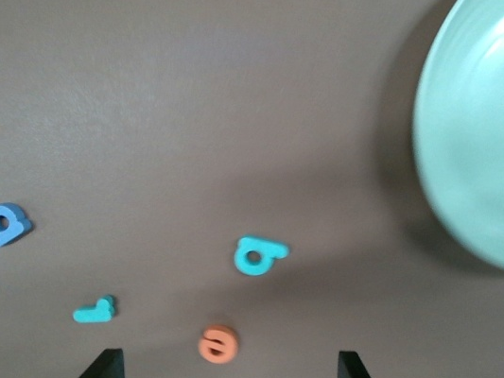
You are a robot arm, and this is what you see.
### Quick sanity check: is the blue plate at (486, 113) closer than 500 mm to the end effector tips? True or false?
true

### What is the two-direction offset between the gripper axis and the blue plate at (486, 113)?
153 mm right / 122 mm up

